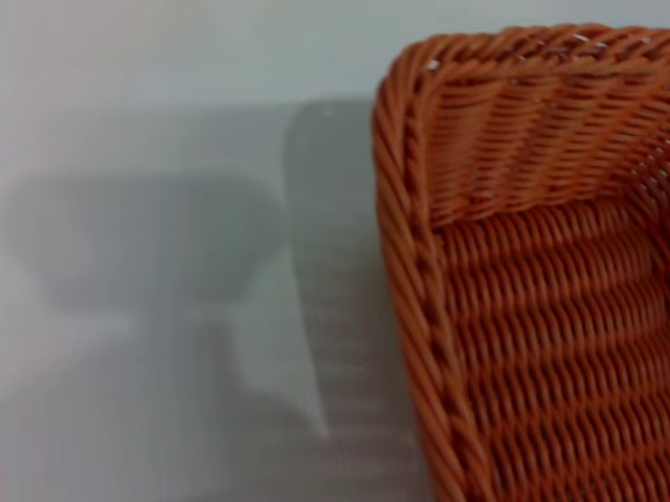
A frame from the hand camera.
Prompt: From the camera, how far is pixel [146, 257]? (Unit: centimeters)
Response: approximately 25.8 cm

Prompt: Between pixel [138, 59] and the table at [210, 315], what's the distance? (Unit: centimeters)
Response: approximately 12.2 cm

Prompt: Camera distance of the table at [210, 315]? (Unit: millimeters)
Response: approximately 260 mm

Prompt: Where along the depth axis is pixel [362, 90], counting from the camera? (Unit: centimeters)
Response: approximately 31.5 cm

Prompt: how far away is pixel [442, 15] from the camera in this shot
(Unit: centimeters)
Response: approximately 33.5 cm

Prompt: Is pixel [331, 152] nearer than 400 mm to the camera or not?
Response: yep

